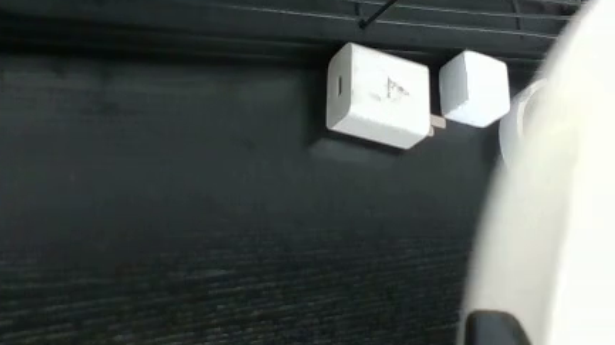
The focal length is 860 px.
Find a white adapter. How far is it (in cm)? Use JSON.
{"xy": [379, 92], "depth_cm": 49.0}
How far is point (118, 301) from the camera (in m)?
0.403
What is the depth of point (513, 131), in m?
0.574
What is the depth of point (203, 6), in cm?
47.8
